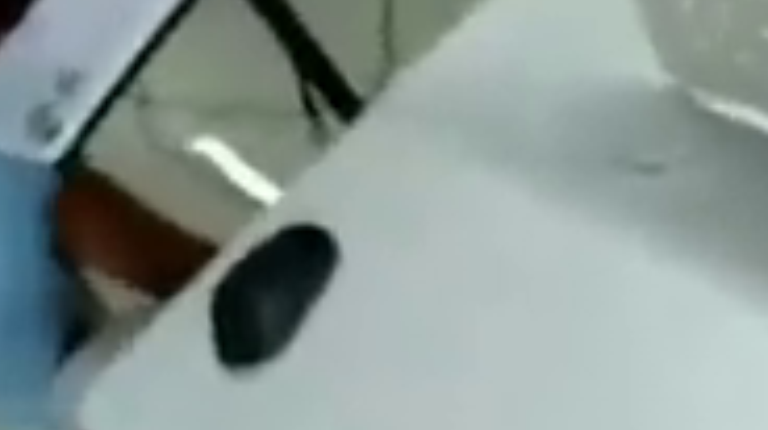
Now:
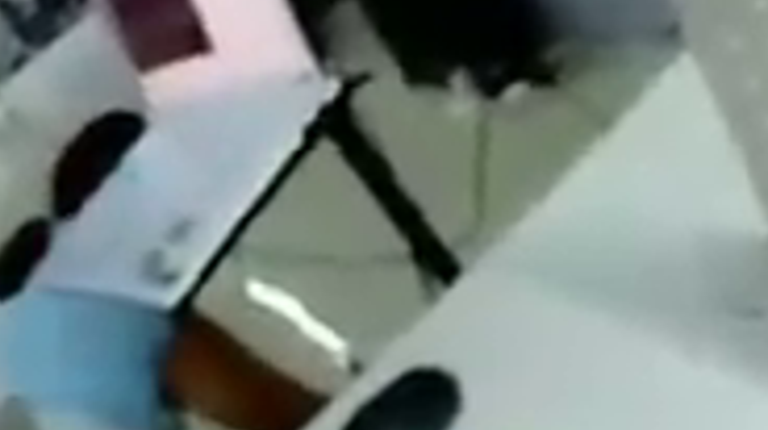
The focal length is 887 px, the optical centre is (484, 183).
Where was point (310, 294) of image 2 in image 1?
[243, 142]
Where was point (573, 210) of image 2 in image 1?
[470, 56]
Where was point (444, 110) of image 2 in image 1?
out of view
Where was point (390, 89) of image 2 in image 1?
out of view
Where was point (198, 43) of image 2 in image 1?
out of view
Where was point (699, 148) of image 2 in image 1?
out of view
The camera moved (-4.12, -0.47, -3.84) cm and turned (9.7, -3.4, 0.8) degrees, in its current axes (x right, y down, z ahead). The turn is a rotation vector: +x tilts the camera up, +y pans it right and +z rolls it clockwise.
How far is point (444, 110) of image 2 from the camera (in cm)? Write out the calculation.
Match in image 1: out of view, so can't triangulate
Estimated depth: about 294.0 cm
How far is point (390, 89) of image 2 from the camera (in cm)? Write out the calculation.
Match in image 1: out of view, so can't triangulate
Estimated depth: about 330.1 cm
